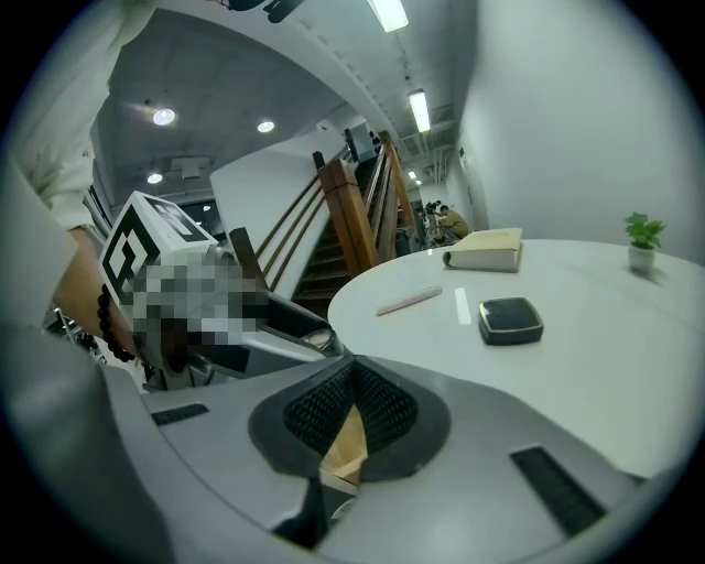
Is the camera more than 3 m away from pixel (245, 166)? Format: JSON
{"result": false}
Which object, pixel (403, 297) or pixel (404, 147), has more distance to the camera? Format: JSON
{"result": "pixel (404, 147)"}
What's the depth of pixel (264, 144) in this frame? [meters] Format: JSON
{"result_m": 3.85}
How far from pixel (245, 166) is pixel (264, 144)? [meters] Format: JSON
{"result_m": 3.43}
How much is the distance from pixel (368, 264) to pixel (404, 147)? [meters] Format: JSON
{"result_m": 3.74}
